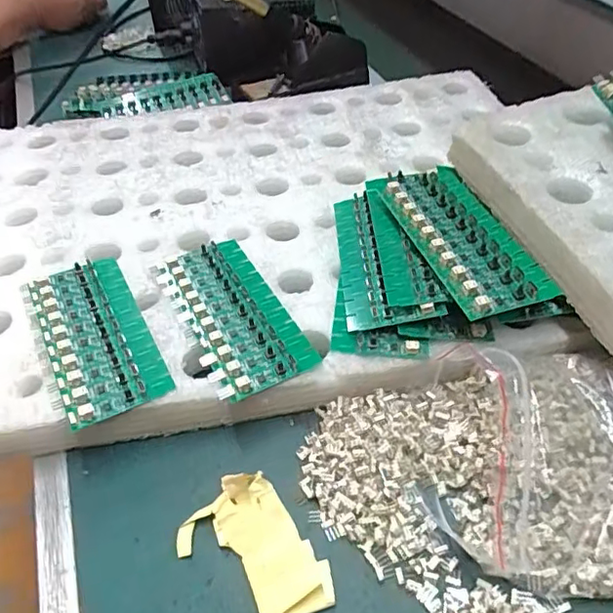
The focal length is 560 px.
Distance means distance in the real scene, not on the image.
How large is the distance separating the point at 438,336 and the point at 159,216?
0.816 feet

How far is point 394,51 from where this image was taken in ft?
2.667

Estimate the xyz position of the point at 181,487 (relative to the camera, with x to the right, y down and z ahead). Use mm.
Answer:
(-75, 108, 332)

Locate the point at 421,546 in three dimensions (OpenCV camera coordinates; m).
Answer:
(0.061, 0.128, 0.299)

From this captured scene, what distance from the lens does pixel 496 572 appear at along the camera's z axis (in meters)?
0.289

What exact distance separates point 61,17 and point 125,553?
0.836m

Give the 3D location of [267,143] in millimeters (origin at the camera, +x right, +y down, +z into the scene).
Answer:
(-37, -157, 536)

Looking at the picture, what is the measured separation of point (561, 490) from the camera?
316 millimetres

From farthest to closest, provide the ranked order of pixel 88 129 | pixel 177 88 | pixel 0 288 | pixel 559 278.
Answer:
1. pixel 177 88
2. pixel 88 129
3. pixel 0 288
4. pixel 559 278

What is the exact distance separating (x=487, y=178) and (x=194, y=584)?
31.8 cm

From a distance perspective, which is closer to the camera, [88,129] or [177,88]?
[88,129]

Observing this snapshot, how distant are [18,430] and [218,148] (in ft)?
1.027

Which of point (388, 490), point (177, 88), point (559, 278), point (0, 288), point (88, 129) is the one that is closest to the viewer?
point (388, 490)

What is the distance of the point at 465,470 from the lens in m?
0.322

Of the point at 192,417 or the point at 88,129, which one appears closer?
the point at 192,417

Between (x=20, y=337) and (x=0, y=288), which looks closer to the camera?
(x=20, y=337)

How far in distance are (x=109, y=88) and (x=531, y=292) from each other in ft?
1.794

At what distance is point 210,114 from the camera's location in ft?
1.884

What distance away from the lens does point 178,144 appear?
1.776 feet

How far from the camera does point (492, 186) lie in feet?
1.282

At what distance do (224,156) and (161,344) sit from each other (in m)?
0.223

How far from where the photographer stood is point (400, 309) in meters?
0.354

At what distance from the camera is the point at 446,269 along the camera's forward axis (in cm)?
35.4
